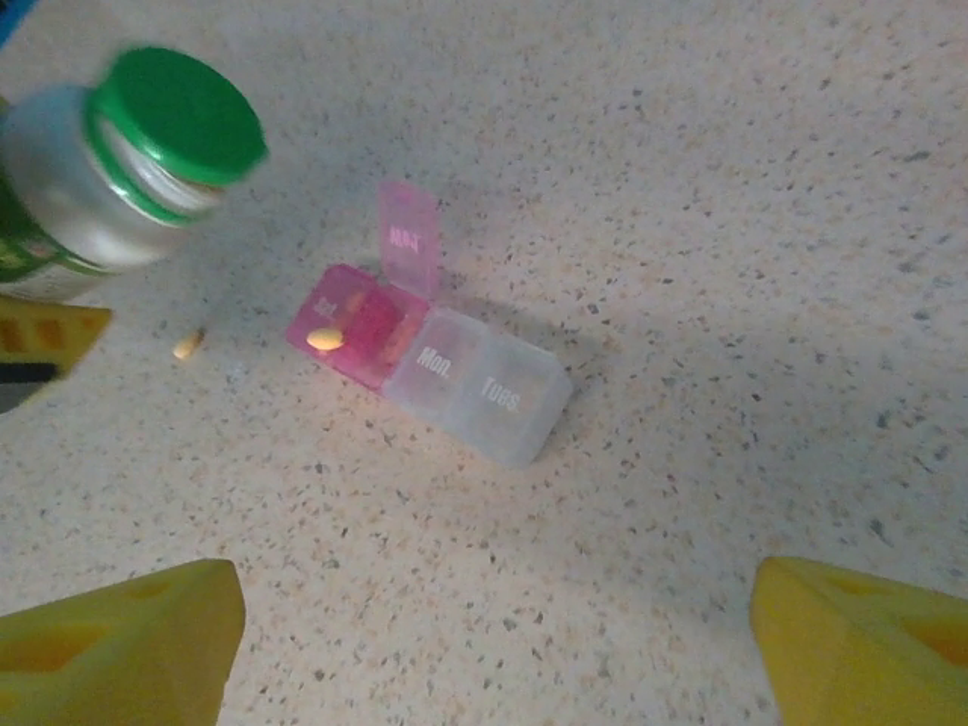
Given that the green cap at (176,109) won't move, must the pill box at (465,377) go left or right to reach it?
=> left
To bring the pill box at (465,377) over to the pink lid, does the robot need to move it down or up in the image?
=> up
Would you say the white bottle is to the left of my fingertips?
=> yep
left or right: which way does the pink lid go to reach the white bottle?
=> left
